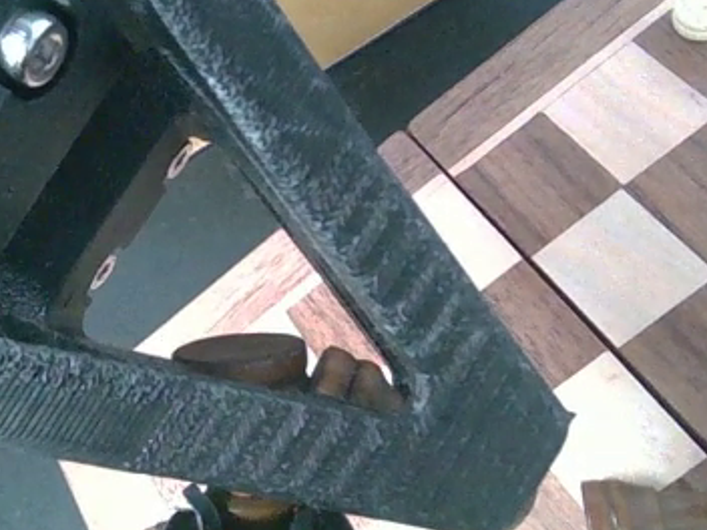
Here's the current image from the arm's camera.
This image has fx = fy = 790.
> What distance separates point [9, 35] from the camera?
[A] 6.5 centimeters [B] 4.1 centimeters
[A]
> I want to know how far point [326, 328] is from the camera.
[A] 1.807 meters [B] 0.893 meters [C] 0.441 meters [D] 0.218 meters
[D]
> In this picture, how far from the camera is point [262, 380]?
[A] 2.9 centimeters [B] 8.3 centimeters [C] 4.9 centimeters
[B]
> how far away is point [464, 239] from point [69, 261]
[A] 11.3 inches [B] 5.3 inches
[B]
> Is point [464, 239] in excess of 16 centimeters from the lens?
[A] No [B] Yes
[B]
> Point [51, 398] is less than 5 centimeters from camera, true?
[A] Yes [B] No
[B]
